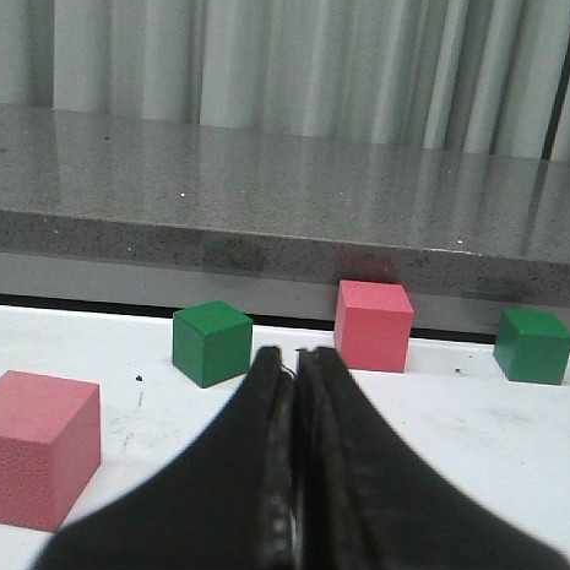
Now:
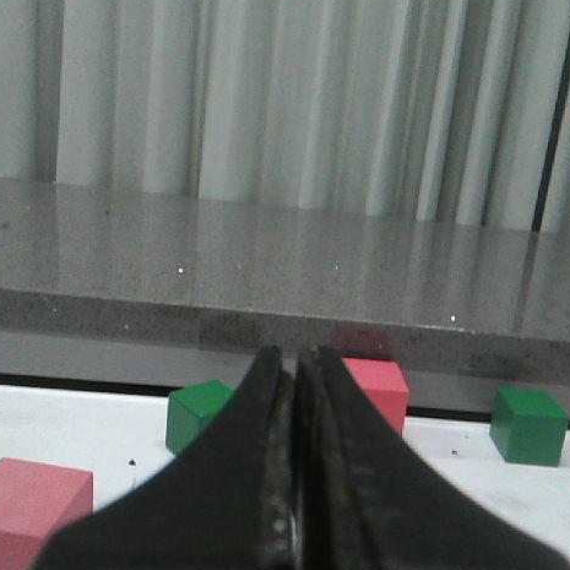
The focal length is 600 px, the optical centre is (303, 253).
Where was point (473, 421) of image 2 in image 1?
[477, 342]
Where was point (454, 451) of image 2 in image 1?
[457, 370]
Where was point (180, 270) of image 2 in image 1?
[182, 194]
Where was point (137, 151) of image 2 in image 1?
[136, 77]
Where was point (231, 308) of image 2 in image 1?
[234, 229]
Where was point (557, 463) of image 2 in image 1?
[559, 382]
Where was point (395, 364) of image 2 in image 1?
[400, 287]
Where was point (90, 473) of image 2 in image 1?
[96, 385]
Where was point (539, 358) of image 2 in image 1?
[546, 280]
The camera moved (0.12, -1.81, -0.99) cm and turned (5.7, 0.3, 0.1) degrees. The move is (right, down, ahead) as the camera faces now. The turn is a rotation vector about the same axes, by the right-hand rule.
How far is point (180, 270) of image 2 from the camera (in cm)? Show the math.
Match in image 1: (182, 194)
Lens distortion: small
Corrected for the turn = (182, 194) rotated by (-5.7, -0.3, -0.1) degrees = (179, 254)
Parallax in y = 254 − 270 = -16 px
Pixels from centre = 254 − 253 = 1 px
Depth = (focal length × move down − pixels from centre × move ahead) ÷ parallax = (600 × (-1.81) − 1 × (-0.99)) ÷ (-16) = (-1086 − (-0.99)) ÷ (-16) = -1085.01 ÷ (-16) = 67.8 cm
